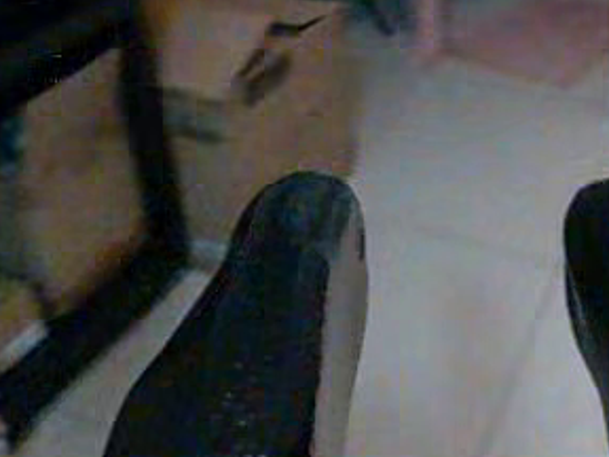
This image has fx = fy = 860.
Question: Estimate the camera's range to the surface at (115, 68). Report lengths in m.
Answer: 1.093 metres or so.

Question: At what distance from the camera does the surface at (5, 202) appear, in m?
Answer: 1.051 metres.

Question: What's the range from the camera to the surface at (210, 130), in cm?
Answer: The depth is 113.5 centimetres.

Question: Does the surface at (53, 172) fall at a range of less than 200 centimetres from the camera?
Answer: Yes

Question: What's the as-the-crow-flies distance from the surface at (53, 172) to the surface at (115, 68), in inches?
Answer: Roughly 5.9 inches in a straight line.

